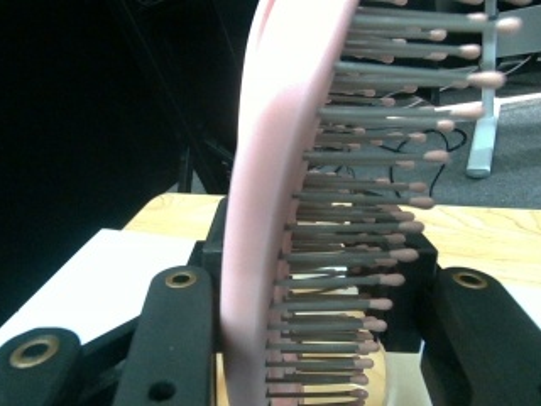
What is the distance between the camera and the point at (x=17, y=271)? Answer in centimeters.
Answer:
99.3 centimeters.
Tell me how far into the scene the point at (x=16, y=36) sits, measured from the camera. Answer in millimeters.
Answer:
920 millimeters.
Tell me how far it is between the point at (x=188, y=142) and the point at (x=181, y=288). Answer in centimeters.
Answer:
135.2 centimeters.
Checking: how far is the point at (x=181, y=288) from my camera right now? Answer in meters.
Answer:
0.070 meters.
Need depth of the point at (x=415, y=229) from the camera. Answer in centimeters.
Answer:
7.4 centimeters.
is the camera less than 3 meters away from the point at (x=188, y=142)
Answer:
Yes.
